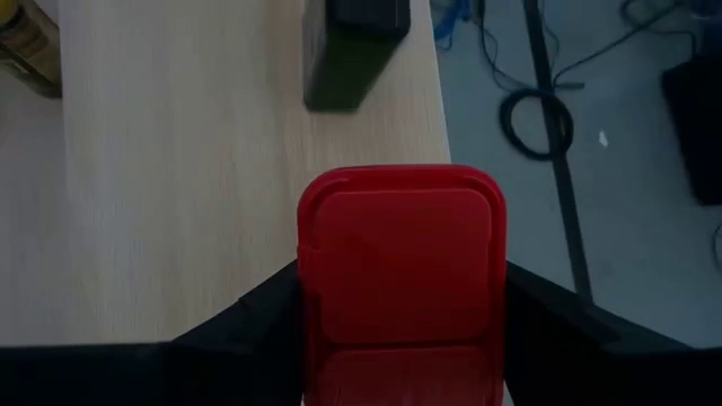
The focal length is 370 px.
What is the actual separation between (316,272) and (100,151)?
0.499 feet

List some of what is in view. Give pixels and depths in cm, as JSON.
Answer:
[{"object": "red tin", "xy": [402, 265], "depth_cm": 8.0}]

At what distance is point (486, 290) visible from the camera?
8.2 centimetres

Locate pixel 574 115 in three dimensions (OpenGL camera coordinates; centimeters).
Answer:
(81.5, 34.5, -141.5)

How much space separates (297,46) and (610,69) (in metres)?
1.732

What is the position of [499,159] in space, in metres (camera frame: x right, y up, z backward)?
(0.476, 0.159, -1.297)

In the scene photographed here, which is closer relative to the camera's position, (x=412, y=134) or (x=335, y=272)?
(x=335, y=272)

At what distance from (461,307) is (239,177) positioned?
140 mm

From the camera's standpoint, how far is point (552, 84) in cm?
140.2

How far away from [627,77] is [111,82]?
6.149 feet

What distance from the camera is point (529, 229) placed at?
1300mm

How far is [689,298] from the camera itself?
1480mm

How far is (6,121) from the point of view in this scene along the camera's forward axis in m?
0.285

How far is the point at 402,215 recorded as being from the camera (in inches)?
3.12

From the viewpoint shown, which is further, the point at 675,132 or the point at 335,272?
the point at 675,132

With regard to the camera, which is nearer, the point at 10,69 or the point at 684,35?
the point at 10,69

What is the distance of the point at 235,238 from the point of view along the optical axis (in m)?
0.183

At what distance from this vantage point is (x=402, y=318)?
3.20 inches
